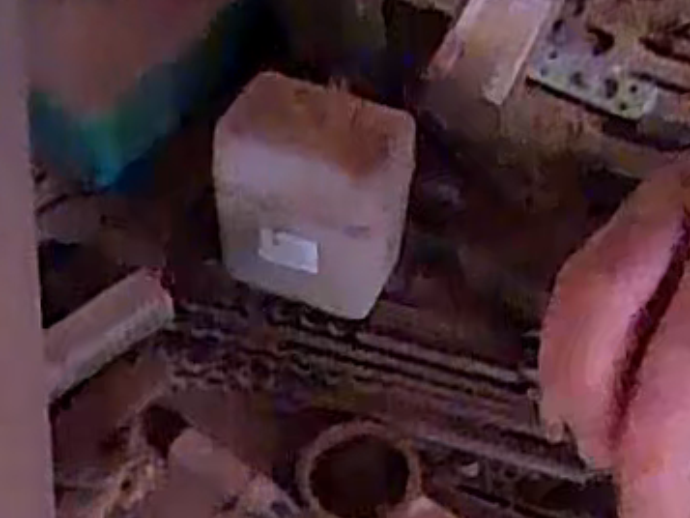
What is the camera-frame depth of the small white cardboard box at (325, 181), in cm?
54.9
